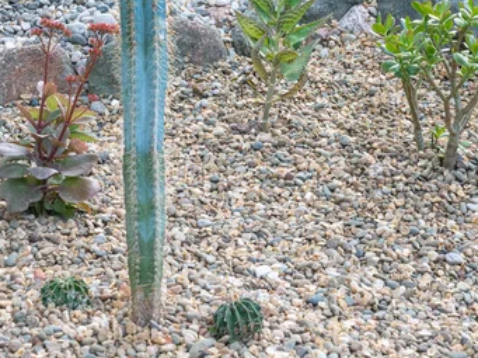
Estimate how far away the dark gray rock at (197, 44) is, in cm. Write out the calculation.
Edge pixels: (172, 42), (224, 42)
True size ≈ 24.0 cm
Apparent size = 224 - 172 = 52 px
Focal length ≈ 1030 px
Depth = focal length * true size / apparent size = 1030 * 24.0 / 52 = 475.4 cm
